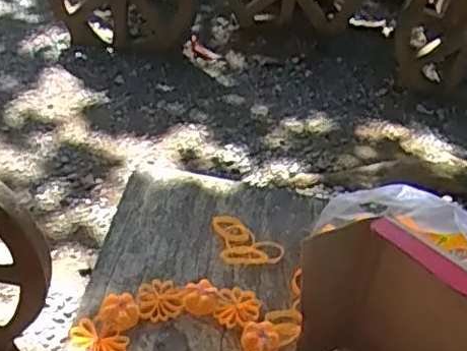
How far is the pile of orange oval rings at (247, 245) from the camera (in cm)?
94.4
